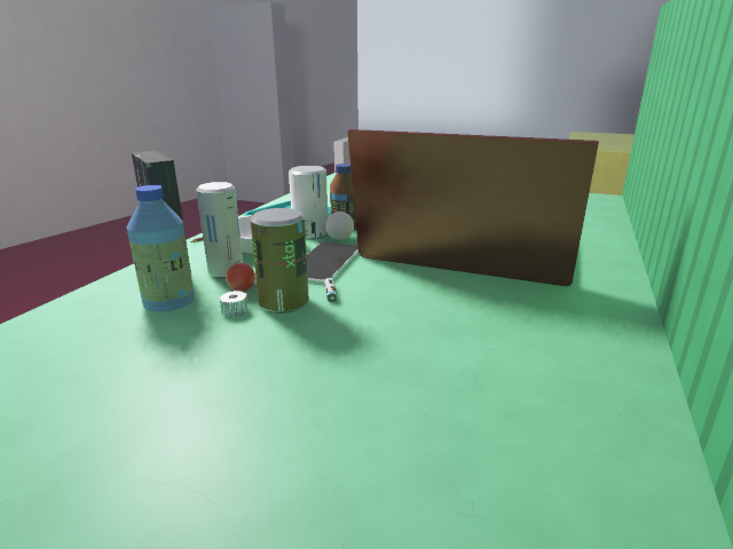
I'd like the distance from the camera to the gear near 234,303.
From where the picture was taken, the gear near 234,303 is about 24.1 inches away.
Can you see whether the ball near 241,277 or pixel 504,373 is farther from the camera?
Of the ball near 241,277 and pixel 504,373, the one farther from the camera is the ball near 241,277.
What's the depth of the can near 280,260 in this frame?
The can near 280,260 has a depth from the camera of 23.4 inches.
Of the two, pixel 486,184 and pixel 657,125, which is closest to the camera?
Pixel 486,184 and pixel 657,125 differ in depth, and the closer of them is pixel 486,184.
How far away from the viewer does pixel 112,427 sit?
Pixel 112,427 sits 17.0 inches from the camera.
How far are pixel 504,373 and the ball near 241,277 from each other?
The straight-line distance between pixel 504,373 and the ball near 241,277 is 14.3 inches.
